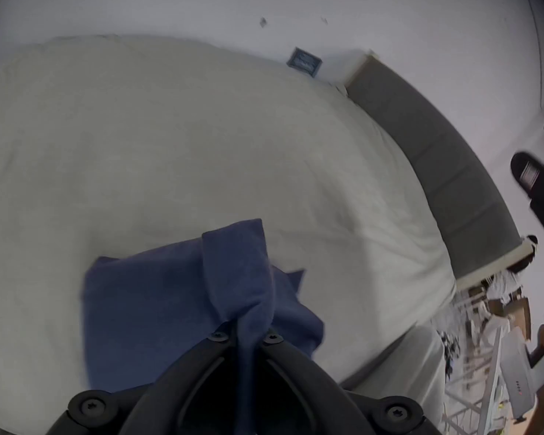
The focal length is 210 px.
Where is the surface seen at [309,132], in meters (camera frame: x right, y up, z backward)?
(0.098, 0.217, -0.507)

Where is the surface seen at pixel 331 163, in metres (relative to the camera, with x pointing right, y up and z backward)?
(0.141, 0.127, -0.473)

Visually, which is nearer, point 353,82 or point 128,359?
point 128,359

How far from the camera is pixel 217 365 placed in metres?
0.07

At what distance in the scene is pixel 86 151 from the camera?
20.9 centimetres

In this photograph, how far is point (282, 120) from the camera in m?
0.48

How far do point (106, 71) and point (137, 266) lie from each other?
1.659ft

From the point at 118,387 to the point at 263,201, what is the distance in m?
0.29

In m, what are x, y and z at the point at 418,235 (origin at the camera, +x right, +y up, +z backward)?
(0.432, -0.044, -0.526)

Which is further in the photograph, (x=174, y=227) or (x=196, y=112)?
(x=196, y=112)

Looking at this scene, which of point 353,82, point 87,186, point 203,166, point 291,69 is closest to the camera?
point 87,186

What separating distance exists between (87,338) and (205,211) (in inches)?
7.89

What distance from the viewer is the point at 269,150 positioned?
1.268 feet

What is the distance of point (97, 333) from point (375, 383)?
409 mm

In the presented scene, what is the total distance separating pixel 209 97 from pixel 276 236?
34.4 centimetres

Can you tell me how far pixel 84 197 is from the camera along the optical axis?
18.4 cm

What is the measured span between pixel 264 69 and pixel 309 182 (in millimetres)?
606

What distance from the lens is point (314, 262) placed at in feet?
0.99

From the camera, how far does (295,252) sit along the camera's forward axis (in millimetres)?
294

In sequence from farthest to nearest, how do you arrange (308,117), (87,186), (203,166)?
(308,117)
(203,166)
(87,186)

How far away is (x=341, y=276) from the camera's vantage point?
1.037 ft

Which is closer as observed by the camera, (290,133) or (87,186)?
(87,186)

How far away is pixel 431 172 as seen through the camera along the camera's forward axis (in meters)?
0.66
